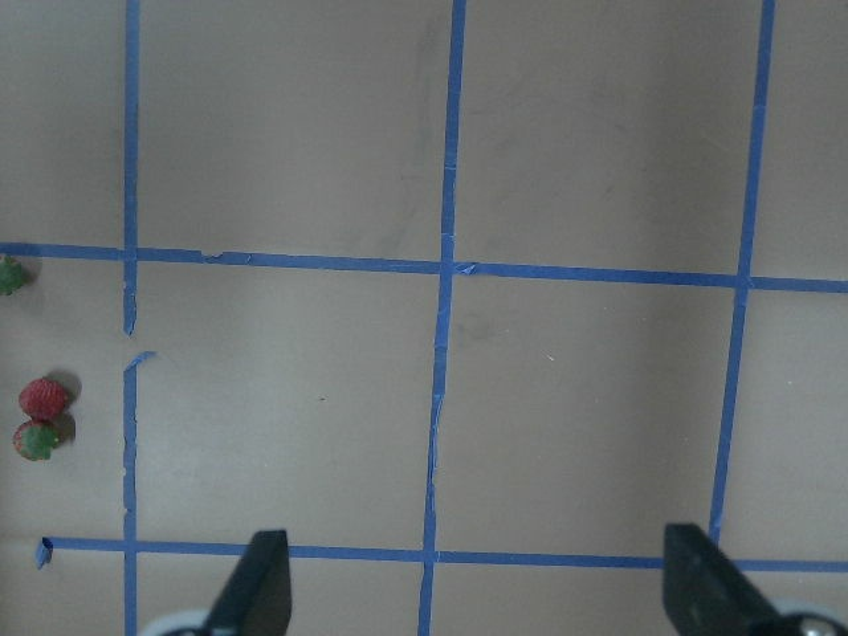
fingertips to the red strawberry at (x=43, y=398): 0.427 m
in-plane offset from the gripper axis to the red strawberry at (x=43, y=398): 0.305 m left, 0.033 m down
